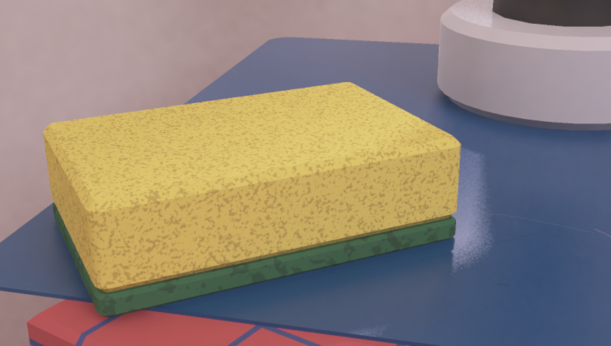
distance camera the sponge at [245, 191]
I need it in cm. Roughly is fine. Tell me briefly.
The sponge at [245, 191] sits 20 cm from the camera.
Determine the length of the sponge at [245, 191]. I need it in cm. Roughly is fine. Tell me briefly.
At its longest, the sponge at [245, 191] measures roughly 11 cm.
